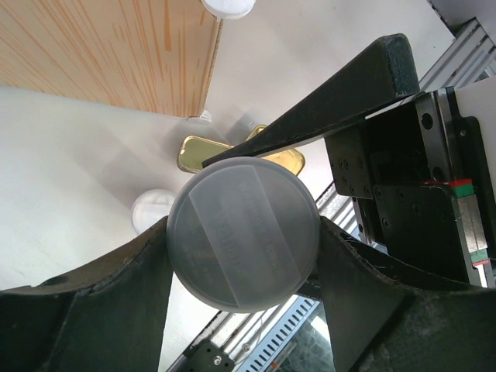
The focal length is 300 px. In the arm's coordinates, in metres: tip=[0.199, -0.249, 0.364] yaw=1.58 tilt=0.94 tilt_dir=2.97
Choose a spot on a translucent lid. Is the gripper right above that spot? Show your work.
Translucent lid: at (243, 224)
Where the gripper would land: (245, 224)
Error right in the picture ≈ -0.006 m
Error up in the picture ≈ 0.002 m
Picture right, in the arm's axes = (cos(yaw), sin(yaw)) = (cos(1.58), sin(1.58)) = (-0.009, 1.000)
Picture up, in the arm's axes = (-sin(yaw), cos(yaw)) = (-1.000, -0.009)
Move = error right × picture right + error up × picture up = -0.006 × (-0.009, 1.000) + 0.002 × (-1.000, -0.009) = (-0.002, -0.006) m
New position = tip + move = (0.199, -0.249) + (-0.002, -0.006) = (0.197, -0.255) m
Length of the move = √((-0.002)² + (-0.006)²) = 0.006 m
Lined up (within 0.02 m)? 0.006 < 0.02, so yes
